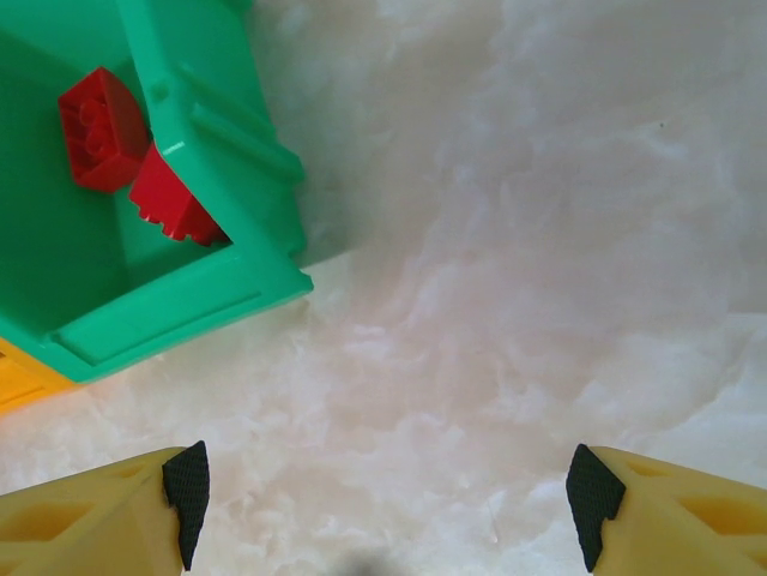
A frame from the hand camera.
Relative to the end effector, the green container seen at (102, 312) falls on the left.
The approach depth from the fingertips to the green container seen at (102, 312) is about 9 cm.
